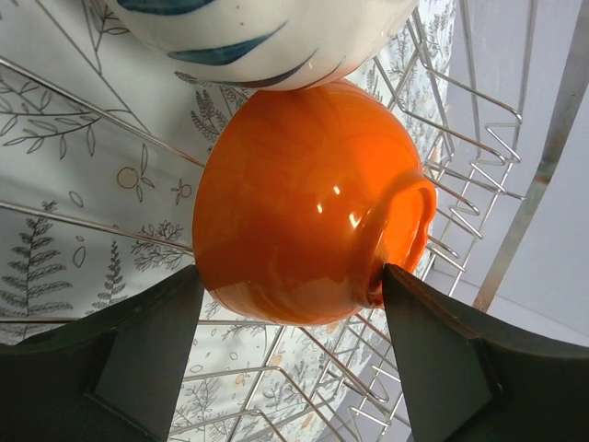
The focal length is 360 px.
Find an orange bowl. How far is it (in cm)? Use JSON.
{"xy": [316, 195], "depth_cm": 10.8}
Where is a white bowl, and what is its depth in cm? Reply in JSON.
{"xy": [277, 45], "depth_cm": 8.0}
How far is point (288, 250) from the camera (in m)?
0.110
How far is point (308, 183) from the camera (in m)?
0.108
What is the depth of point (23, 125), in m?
0.103
